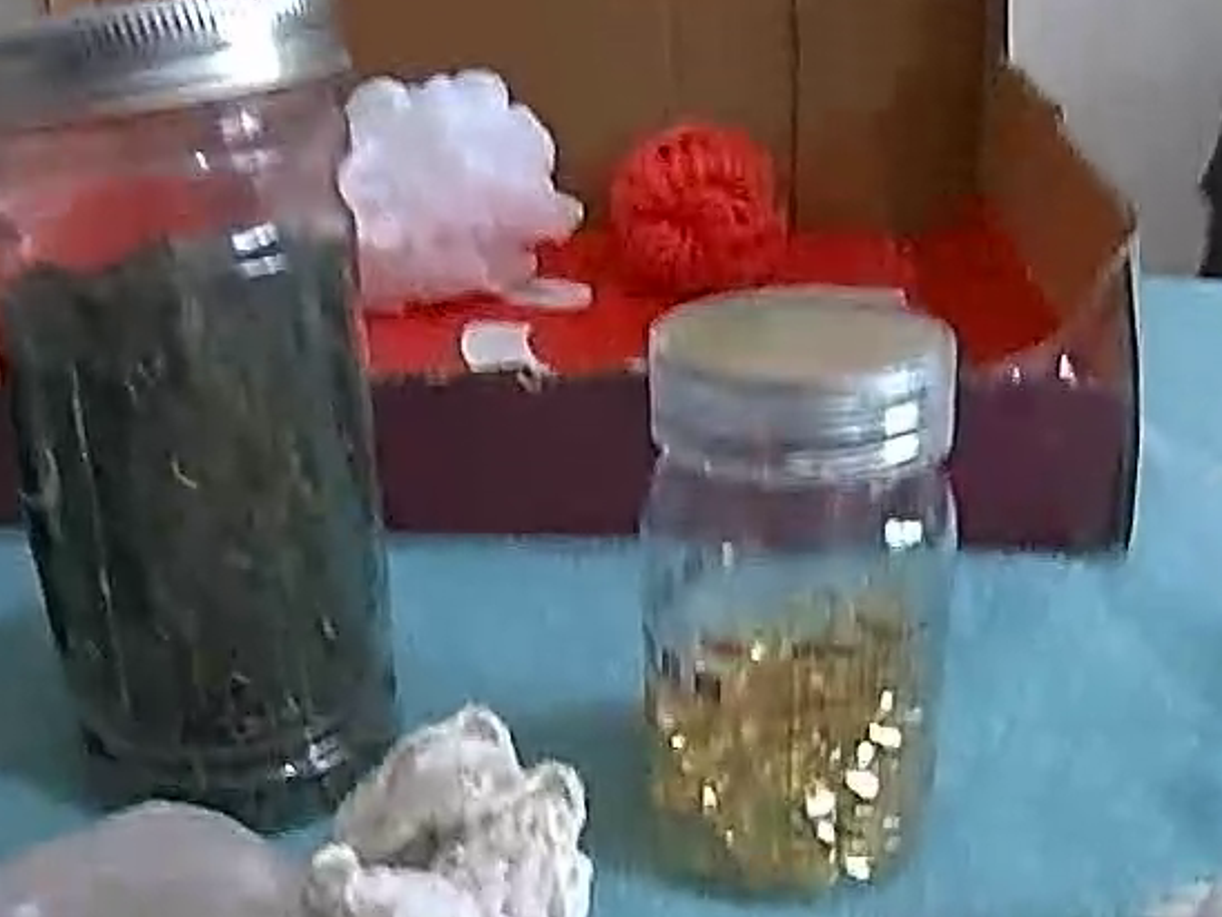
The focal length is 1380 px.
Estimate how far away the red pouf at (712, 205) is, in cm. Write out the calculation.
Real span ~ 5.7 cm
Endpoints: (610, 227), (778, 192)
Span in pixels = sqrt((778 - 610)**2 + (227 - 192)**2) = 172 px
Distance from the camera = focal length * real span / span in pixels = 1380 * 5.7 / 172 = 45.7 cm
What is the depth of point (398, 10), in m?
0.487
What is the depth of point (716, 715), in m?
0.190
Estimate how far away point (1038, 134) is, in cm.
36.7
